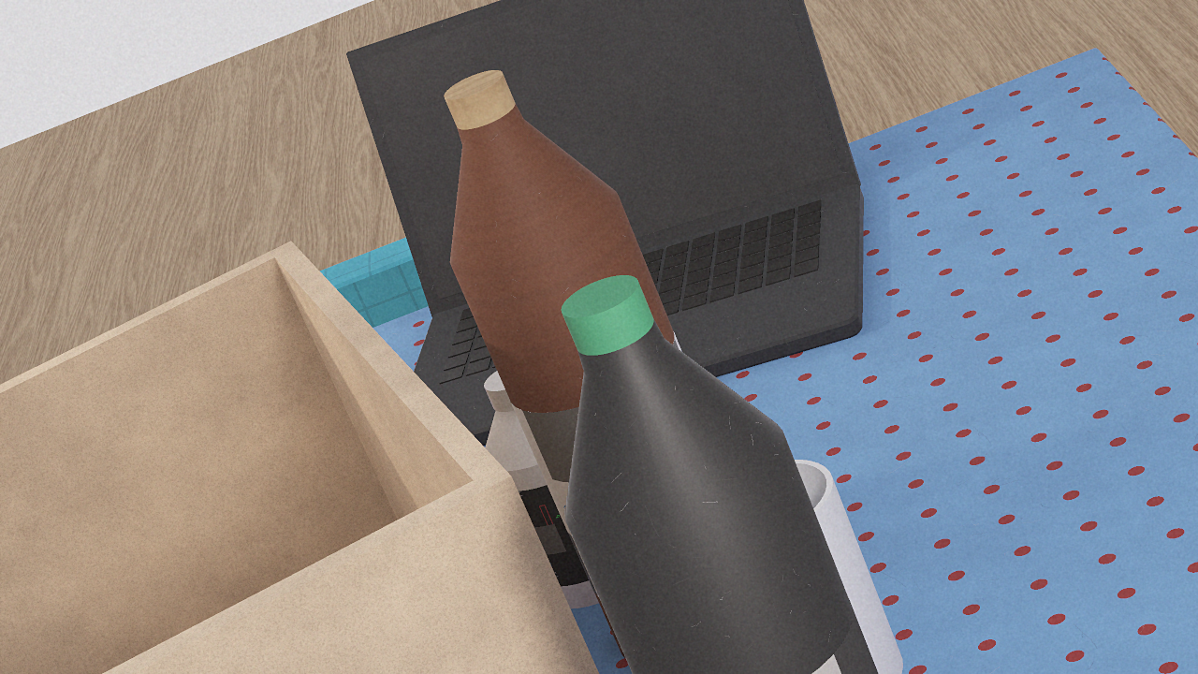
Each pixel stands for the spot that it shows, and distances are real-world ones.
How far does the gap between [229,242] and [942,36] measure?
1.29 metres

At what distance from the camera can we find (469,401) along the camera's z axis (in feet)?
5.45

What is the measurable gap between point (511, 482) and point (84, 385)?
1.343 ft

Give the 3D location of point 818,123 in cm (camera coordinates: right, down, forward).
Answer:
(14.8, -14.4, 174.1)

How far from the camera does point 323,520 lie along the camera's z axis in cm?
144.3

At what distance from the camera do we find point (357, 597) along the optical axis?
103.7 centimetres

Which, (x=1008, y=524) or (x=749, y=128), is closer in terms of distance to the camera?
(x=1008, y=524)

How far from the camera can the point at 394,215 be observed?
14.121 feet

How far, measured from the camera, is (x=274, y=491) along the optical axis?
1429mm

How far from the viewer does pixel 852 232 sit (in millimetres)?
1672

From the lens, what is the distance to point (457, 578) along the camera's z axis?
1.05 meters

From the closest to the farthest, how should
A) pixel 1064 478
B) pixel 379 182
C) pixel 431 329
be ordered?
1. pixel 1064 478
2. pixel 431 329
3. pixel 379 182

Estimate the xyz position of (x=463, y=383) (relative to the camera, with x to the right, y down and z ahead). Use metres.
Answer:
(-0.089, 0.030, 1.689)

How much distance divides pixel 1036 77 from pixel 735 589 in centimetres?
96.7

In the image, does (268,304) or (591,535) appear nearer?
(591,535)

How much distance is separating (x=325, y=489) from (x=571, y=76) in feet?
1.46

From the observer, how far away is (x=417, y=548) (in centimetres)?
104.0
